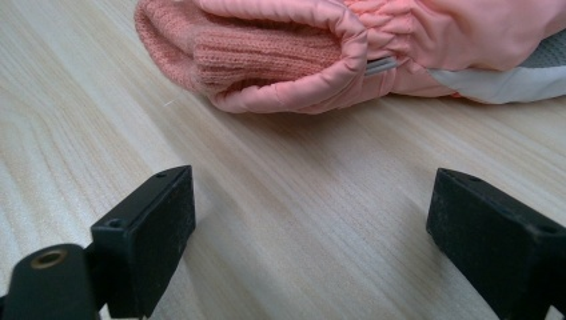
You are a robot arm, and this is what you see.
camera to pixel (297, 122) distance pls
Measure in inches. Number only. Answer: 4.9
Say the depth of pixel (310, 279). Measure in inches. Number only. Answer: 3.8
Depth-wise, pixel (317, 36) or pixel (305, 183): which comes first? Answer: pixel (317, 36)
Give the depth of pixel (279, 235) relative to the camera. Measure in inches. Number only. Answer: 4.0
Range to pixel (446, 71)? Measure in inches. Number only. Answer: 4.3
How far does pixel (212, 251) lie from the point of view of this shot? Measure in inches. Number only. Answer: 3.9
